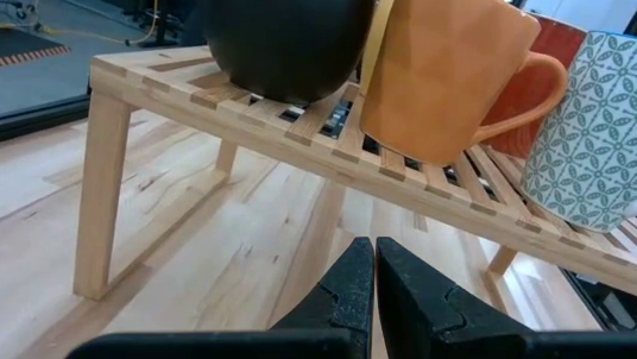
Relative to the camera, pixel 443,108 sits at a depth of 0.226 m.
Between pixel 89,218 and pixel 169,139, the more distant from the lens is pixel 169,139.
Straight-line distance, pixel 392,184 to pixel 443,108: 0.057 m.
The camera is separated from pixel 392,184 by 0.213 m.
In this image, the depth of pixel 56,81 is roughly 3.301 m.
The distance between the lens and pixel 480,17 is 0.200 m.
